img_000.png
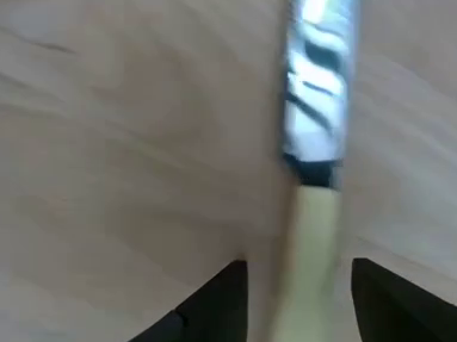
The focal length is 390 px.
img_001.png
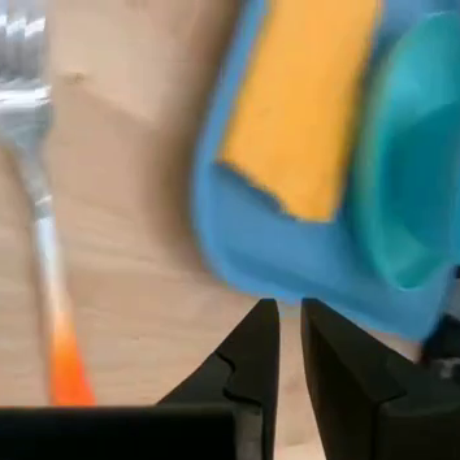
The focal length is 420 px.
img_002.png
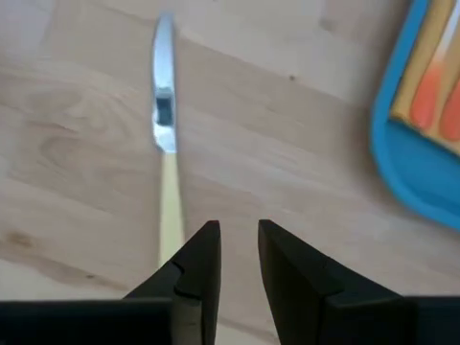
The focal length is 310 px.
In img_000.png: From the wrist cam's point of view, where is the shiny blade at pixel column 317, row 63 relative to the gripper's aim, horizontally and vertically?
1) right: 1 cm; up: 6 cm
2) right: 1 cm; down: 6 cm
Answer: 1
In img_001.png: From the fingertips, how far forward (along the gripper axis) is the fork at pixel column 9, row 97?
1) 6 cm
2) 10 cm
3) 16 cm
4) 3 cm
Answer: 2
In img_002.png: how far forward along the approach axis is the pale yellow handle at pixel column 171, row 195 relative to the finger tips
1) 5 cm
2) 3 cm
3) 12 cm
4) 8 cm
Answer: 3
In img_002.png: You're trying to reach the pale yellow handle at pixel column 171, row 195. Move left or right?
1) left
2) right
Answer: 1
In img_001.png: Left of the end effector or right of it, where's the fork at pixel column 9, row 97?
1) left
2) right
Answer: 1
